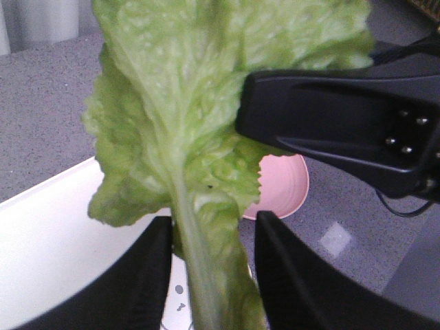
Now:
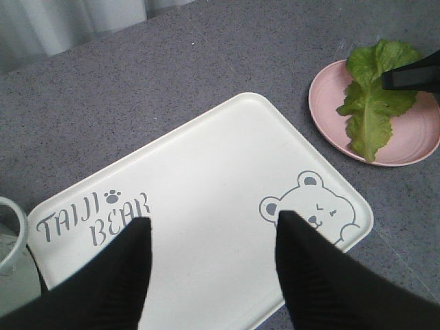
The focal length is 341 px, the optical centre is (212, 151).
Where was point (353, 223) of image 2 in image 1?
hidden
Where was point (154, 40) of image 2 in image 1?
[17, 78]
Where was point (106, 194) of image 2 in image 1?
out of view
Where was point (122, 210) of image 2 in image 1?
out of view
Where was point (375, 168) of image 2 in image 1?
[251, 222]
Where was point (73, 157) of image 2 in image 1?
out of view
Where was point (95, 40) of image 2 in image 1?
out of view
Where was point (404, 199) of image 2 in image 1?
hidden
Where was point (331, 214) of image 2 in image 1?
hidden
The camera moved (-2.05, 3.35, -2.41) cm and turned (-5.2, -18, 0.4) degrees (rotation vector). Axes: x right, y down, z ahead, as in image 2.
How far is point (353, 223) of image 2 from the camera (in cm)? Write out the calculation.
Same point in image 1: hidden, so can't triangulate
Estimated depth ≈ 43.1 cm
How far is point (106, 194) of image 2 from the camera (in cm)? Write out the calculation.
Same point in image 1: out of view, so can't triangulate
Estimated depth ≈ 44.1 cm
